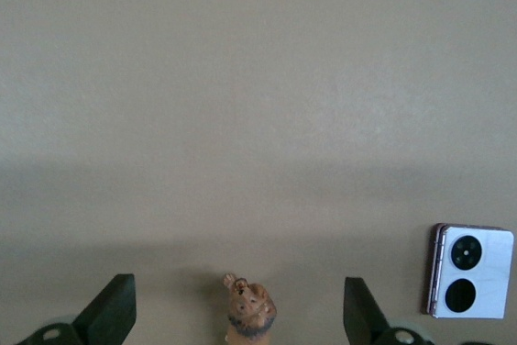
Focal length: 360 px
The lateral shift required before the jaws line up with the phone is 0.202 m right.
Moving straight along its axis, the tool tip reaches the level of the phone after 0.155 m.
